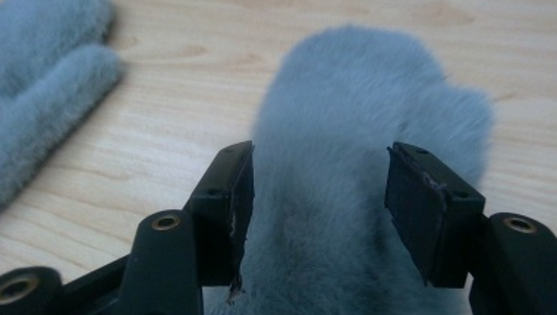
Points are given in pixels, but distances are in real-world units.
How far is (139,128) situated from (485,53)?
0.208 meters

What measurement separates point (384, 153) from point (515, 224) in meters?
0.087

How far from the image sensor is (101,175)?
0.547ft

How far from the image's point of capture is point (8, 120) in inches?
6.26

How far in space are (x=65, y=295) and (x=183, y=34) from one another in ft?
0.640

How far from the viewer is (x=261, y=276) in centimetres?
11.4

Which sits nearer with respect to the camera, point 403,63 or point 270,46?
point 403,63

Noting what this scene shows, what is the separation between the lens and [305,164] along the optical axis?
0.498 feet

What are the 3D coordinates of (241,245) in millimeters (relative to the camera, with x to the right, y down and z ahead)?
(-10, 23, 85)

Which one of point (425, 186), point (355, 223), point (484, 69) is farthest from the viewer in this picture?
point (484, 69)

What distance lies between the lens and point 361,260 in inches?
4.44

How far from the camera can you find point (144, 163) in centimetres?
16.8

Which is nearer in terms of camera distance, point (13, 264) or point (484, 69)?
point (13, 264)

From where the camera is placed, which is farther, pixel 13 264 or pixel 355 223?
pixel 13 264

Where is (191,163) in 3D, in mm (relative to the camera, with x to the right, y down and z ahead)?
(-45, 3, 166)

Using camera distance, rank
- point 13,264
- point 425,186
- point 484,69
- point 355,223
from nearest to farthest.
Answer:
point 425,186 < point 355,223 < point 13,264 < point 484,69

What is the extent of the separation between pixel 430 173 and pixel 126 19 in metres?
0.236

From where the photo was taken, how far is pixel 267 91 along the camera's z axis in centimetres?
18.5

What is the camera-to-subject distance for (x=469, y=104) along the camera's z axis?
164 millimetres

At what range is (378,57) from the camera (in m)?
0.186

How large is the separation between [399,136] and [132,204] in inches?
5.33

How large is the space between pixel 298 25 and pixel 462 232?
0.180 meters

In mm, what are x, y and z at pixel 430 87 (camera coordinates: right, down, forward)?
(84, -39, 172)
